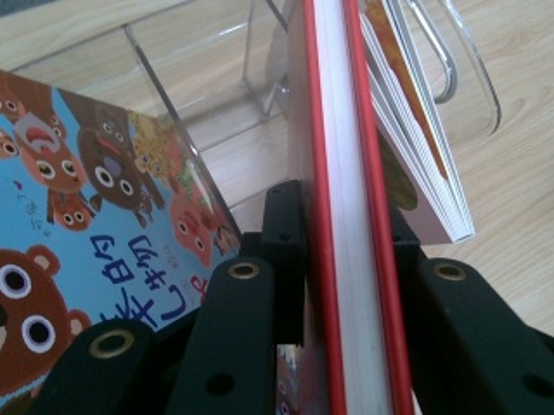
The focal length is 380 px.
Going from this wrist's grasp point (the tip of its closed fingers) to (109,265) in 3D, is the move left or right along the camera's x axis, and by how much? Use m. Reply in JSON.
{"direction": "left", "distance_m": 0.085}

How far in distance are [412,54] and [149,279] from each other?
0.190 meters

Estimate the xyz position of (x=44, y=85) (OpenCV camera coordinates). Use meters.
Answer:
(-0.113, -0.059, 0.184)

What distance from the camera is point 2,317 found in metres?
0.112

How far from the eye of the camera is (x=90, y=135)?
0.653ft

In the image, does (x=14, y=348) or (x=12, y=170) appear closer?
(x=14, y=348)

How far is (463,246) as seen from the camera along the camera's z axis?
1.140ft

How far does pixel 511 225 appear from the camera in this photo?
1.174 feet

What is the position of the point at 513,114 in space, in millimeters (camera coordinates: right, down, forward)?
(241, -95, 375)

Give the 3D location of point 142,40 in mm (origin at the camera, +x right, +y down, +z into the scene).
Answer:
(-76, -95, 216)

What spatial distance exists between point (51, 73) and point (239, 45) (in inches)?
7.18

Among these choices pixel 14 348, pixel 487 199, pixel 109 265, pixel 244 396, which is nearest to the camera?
pixel 244 396

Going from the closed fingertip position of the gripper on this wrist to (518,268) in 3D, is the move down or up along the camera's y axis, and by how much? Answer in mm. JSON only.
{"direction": "down", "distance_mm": 57}

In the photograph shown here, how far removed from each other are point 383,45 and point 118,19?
24.5cm

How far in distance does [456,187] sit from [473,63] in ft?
0.233

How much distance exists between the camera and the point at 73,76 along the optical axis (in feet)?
0.709

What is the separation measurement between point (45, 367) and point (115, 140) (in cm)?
13.8

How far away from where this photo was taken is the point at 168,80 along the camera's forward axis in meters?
0.330

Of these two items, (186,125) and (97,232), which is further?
(186,125)

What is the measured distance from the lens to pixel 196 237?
0.843 ft

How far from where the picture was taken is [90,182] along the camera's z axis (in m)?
0.180

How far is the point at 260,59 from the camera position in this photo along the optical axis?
11.75 inches

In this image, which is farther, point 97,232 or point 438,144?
point 438,144

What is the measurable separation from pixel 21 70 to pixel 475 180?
36.5cm

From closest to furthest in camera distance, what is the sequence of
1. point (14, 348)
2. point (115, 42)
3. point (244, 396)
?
point (244, 396), point (14, 348), point (115, 42)

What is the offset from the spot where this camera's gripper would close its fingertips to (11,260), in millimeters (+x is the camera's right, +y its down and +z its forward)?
(-98, 15, 11)

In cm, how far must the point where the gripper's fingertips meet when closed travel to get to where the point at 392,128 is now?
11.3
